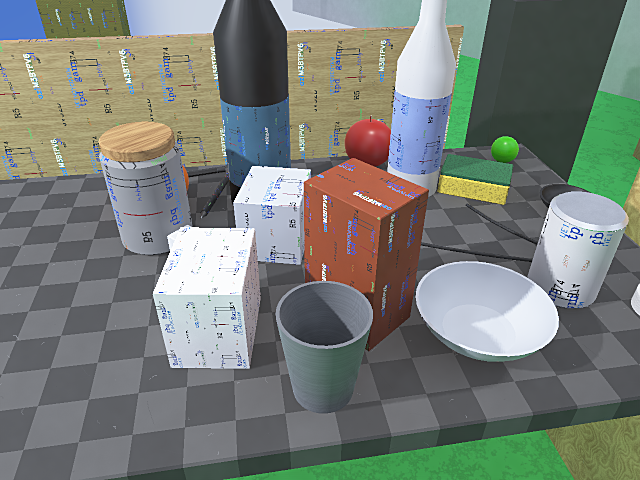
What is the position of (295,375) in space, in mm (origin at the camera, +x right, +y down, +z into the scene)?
(-20, 113, 426)

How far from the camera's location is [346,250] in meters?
0.464

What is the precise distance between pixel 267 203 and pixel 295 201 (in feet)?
0.104

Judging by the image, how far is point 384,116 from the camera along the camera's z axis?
47.39 inches

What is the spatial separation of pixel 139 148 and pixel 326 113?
0.684 meters

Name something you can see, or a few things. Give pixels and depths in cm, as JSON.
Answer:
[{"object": "jar", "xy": [145, 184], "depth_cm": 57.1}, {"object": "bowl", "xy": [486, 311], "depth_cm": 55.0}]

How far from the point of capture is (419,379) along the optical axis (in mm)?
480

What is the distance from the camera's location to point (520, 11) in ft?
5.343

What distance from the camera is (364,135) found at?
2.563ft

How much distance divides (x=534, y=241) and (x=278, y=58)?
39.4 cm

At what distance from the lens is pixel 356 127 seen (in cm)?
79.4

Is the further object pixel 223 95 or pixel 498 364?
pixel 223 95

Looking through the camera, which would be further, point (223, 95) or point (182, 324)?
point (223, 95)

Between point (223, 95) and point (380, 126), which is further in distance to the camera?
point (380, 126)

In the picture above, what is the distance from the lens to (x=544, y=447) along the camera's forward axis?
1.381 m

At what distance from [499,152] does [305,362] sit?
569 mm

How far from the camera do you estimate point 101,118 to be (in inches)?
43.16

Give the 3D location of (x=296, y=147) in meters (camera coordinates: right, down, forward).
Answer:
(-0.056, -0.220, 1.212)
